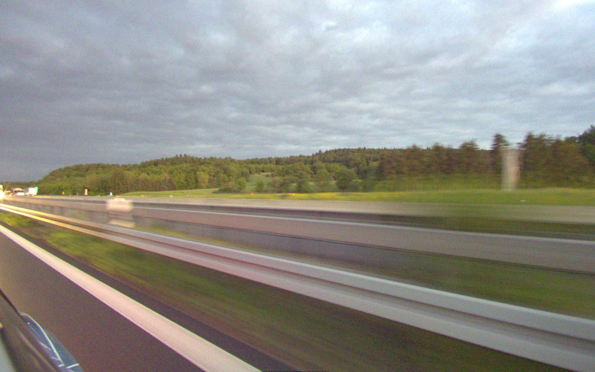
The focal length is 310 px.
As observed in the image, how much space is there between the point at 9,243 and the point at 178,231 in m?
5.03

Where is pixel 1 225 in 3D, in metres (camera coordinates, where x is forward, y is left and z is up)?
(13.91, 13.10, -1.79)

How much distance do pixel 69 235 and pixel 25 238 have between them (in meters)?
1.56

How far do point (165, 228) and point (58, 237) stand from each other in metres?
3.06

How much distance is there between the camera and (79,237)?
9.25 metres

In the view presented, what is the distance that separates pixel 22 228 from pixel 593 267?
1712cm

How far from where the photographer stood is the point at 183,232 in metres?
12.2

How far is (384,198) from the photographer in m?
41.8

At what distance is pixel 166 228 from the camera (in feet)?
36.3

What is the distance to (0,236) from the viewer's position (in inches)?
414

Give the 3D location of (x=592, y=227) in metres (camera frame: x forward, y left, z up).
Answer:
(12.71, -12.33, -1.68)

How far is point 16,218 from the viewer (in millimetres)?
16751

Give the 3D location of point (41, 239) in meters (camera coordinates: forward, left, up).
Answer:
(9.83, 8.01, -1.69)

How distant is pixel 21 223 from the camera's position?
13525mm

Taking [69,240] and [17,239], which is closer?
[69,240]

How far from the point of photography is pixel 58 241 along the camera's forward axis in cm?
893

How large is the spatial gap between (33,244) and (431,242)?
1176 centimetres

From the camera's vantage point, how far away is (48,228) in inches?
491

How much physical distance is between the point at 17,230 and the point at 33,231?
59.4 inches
